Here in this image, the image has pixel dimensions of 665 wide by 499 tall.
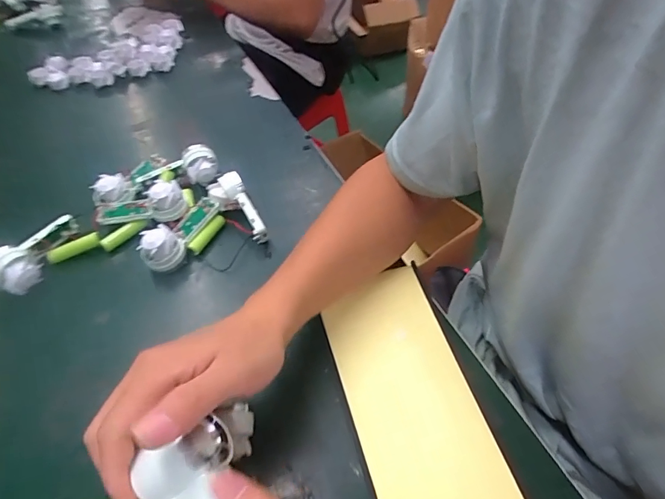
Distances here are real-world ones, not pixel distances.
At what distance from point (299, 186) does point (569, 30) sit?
1.103 feet

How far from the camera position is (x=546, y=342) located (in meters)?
0.342

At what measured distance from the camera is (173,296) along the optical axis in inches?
17.01

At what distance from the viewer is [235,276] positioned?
44.0cm

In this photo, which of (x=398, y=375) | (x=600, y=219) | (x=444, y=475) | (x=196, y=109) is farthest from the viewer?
(x=196, y=109)

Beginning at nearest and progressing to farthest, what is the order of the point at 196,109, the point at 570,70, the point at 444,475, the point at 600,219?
the point at 570,70 → the point at 600,219 → the point at 444,475 → the point at 196,109

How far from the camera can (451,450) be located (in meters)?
0.362

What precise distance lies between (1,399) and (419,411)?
36.1 cm

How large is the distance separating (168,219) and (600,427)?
1.421 feet

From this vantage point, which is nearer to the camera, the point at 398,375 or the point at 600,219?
the point at 600,219

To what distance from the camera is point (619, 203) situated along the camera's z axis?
238mm

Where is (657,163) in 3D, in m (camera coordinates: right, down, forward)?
(0.160, -0.042, 0.213)

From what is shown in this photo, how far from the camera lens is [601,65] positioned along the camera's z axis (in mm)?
216

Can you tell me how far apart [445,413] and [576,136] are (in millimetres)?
248

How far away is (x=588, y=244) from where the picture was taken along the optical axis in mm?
266

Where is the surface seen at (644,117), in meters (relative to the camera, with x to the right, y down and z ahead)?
(0.151, -0.064, 0.209)

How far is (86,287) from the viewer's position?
430 mm

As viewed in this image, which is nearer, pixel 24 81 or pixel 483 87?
pixel 483 87

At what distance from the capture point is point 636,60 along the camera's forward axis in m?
0.204

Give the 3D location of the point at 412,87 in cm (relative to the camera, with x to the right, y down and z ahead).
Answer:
(30.6, -61.9, 165.6)

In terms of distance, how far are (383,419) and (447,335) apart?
0.095 m

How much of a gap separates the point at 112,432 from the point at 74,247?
10.84 inches
